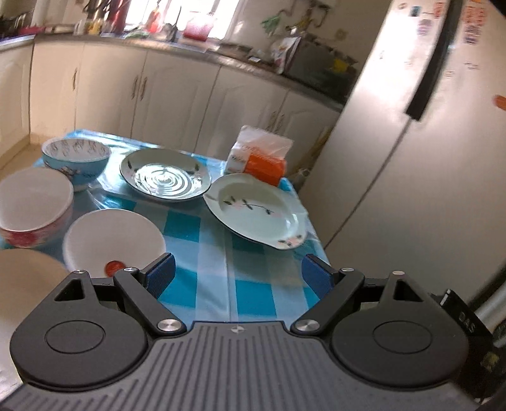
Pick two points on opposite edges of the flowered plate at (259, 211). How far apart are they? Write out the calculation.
True size ≈ 17.6 cm
Opposite edges: (210, 188), (306, 234)
Size in pixels = √((306 − 210)² + (234 − 188)²) = 106 px
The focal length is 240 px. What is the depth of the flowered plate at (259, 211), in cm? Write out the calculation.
Depth = focal length × true size ÷ size in pixels = 240 × 17.6 ÷ 106 = 39.8 cm
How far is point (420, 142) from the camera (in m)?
0.488
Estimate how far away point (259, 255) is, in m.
0.345
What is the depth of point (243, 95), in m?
1.127
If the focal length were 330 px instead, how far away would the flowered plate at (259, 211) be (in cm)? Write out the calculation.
Depth = focal length × true size ÷ size in pixels = 330 × 17.6 ÷ 106 = 54.8 cm
